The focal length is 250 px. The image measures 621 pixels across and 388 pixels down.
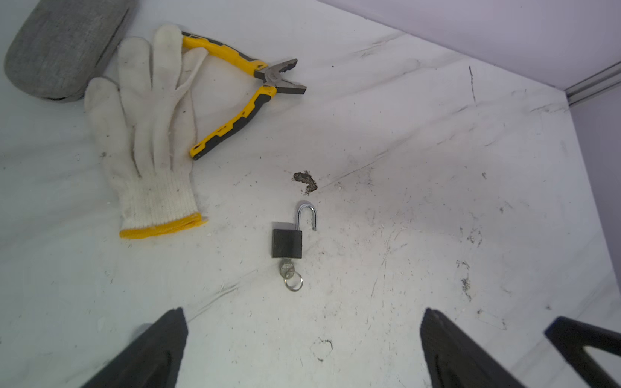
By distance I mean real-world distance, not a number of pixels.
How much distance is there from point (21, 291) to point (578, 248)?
73.1 centimetres

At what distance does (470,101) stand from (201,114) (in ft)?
1.434

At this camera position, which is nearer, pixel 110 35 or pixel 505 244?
pixel 110 35

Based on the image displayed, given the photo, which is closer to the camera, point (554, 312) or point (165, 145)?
point (165, 145)

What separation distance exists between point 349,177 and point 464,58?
0.343 metres

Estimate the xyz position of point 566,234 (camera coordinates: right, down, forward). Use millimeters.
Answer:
(437, 64, 445)

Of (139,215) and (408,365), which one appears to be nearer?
(139,215)

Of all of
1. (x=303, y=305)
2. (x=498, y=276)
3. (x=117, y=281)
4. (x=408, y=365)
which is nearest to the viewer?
(x=117, y=281)

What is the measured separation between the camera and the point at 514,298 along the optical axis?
37.4 cm

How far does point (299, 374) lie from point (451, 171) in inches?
12.91

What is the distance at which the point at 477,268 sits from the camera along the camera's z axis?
364mm

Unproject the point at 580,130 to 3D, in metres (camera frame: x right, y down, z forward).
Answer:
(0.575, -0.127, 0.547)

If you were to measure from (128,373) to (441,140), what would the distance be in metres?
0.432

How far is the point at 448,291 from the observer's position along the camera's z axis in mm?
339

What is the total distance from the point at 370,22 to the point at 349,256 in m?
0.348

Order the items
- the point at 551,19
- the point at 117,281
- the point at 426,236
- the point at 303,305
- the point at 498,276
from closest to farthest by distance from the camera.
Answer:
the point at 117,281, the point at 303,305, the point at 426,236, the point at 498,276, the point at 551,19

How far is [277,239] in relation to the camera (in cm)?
26.9

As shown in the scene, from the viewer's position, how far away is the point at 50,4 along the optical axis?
0.222 metres

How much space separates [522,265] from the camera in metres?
0.394

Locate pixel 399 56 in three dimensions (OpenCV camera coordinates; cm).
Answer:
(14.5, -21.0, 40.8)

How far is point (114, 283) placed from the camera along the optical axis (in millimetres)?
225

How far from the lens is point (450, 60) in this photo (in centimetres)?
44.8

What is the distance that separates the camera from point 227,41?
311 millimetres
